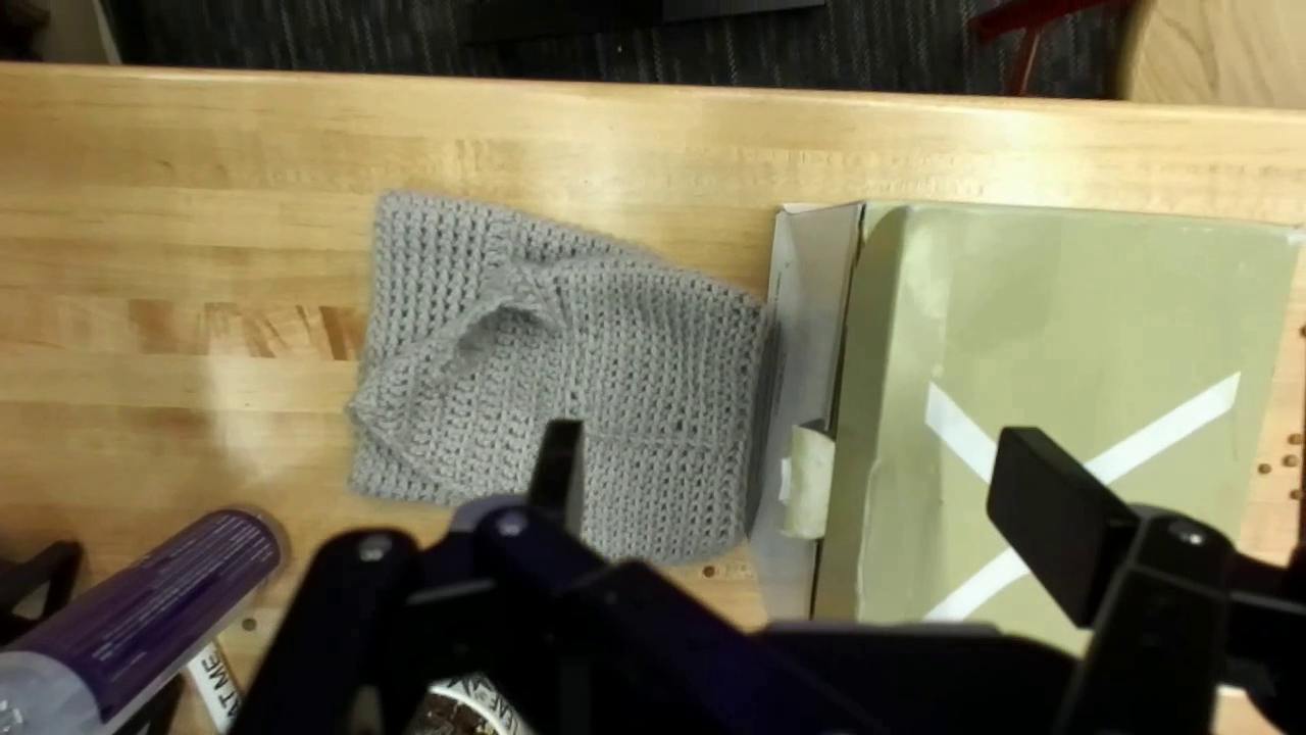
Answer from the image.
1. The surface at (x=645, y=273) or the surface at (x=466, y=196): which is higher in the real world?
It's the surface at (x=645, y=273).
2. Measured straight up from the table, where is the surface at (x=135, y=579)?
Its height is 8.2 centimetres.
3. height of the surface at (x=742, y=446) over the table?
Its height is 3.6 centimetres.
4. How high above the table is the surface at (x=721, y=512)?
It's 3.6 centimetres up.
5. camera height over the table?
It's 35.2 centimetres up.
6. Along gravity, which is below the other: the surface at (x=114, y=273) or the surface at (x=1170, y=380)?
It's the surface at (x=114, y=273).
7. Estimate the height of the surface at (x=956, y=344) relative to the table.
Its height is 17.5 centimetres.
